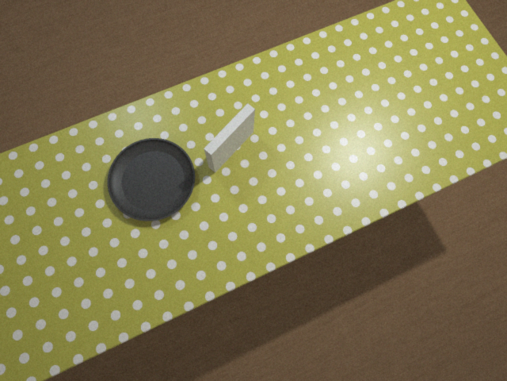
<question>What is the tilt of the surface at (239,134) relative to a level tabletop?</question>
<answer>90°.</answer>
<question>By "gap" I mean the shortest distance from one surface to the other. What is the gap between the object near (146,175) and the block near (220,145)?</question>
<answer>3.4 cm.</answer>
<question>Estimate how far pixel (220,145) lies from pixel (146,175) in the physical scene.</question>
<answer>21.5 cm.</answer>
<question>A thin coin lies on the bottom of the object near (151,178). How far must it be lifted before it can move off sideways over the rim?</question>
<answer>1.6 cm.</answer>
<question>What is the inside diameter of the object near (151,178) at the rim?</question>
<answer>19.4 cm.</answer>
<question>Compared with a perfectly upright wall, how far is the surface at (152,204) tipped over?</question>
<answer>90°.</answer>
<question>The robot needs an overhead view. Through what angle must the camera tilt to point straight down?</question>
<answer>16°.</answer>
